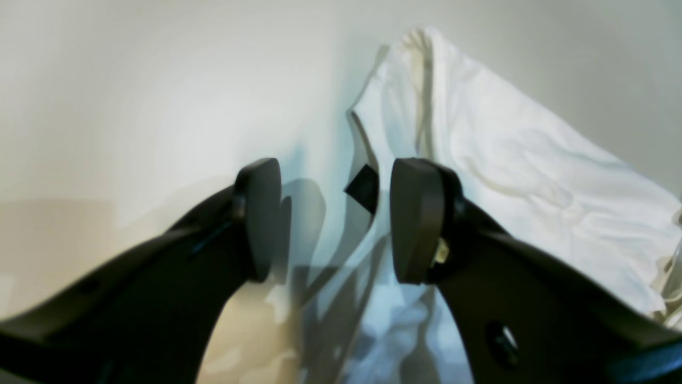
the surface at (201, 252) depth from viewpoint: 72 mm
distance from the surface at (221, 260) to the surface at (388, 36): 166 mm
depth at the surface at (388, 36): 181 mm
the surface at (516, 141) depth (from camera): 193 mm
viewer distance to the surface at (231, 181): 151 mm
